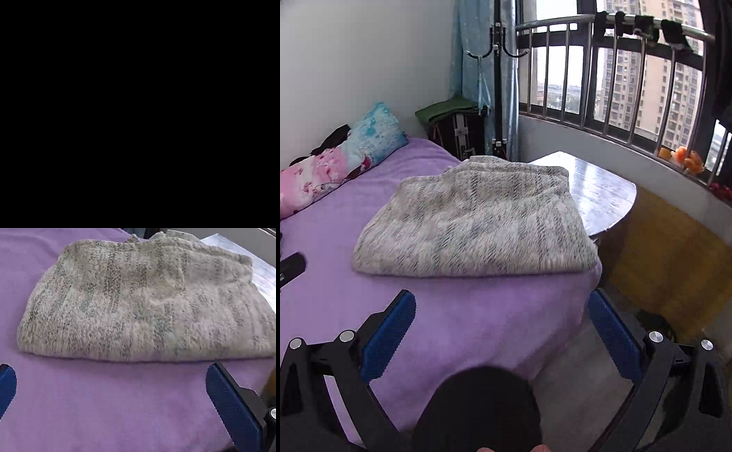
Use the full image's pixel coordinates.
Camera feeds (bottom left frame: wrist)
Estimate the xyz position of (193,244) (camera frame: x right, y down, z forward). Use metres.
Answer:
(0.127, -0.206, 0.475)

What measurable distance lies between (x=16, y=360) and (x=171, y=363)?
0.287m

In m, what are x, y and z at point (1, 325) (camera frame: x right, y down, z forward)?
(-0.278, -0.023, 0.418)

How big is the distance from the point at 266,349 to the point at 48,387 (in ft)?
1.356

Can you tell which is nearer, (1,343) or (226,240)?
(1,343)

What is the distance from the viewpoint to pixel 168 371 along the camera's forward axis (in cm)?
42.8

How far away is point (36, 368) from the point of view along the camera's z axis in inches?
14.88

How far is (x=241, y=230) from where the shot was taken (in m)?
0.892

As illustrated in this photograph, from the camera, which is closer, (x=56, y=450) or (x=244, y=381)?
(x=56, y=450)

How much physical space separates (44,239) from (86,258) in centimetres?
29.2

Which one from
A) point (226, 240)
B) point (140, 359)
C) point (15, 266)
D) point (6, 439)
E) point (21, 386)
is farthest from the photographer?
point (226, 240)

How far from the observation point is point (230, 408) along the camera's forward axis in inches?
3.64

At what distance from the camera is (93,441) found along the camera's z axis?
0.319 m

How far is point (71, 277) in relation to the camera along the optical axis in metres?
0.482

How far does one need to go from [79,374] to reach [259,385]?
0.365 m

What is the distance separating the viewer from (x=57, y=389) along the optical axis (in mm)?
360

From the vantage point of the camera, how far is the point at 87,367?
40.9 centimetres
